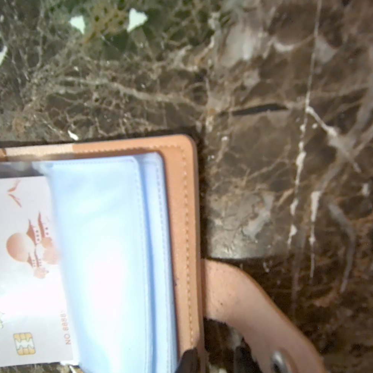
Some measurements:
Question: Operator question: how far should I jog the arm left/right and up/down to center on the tan leather-like card holder at (179,217)?
(A) left by 0.01 m, then up by 0.05 m (B) left by 0.01 m, then down by 0.05 m
Answer: (A) left by 0.01 m, then up by 0.05 m

Question: Give me the range from the camera to the tan leather-like card holder at (179,217).
(A) 0.19 m (B) 0.09 m
Answer: (B) 0.09 m

